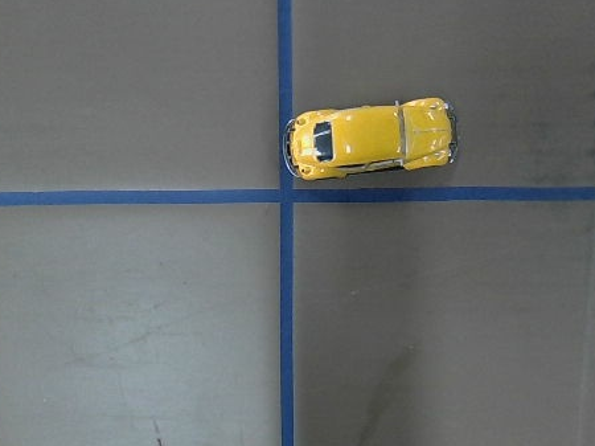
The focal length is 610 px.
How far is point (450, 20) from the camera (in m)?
0.447
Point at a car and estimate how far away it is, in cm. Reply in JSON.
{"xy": [327, 144], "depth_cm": 42.3}
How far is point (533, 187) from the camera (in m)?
0.466
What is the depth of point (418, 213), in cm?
46.9
